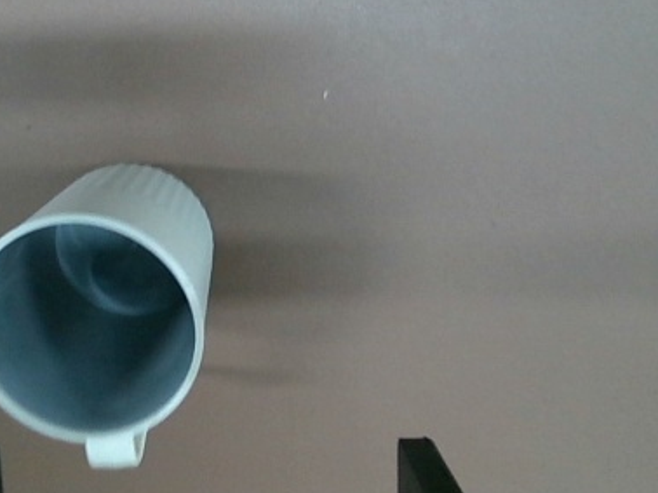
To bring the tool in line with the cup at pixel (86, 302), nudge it left.
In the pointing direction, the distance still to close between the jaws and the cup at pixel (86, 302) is 15.5 cm.
